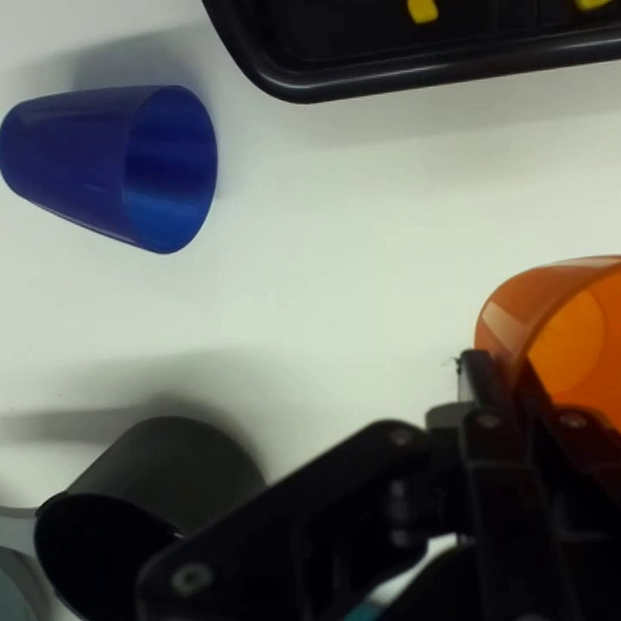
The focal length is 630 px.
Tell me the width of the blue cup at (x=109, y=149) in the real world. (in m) approx. 0.063 meters
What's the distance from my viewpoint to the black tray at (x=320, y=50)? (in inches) approx. 11.8 inches
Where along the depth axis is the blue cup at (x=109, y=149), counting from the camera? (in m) approx. 0.264 meters
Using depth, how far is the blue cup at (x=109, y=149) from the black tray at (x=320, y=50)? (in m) approx. 0.107 meters
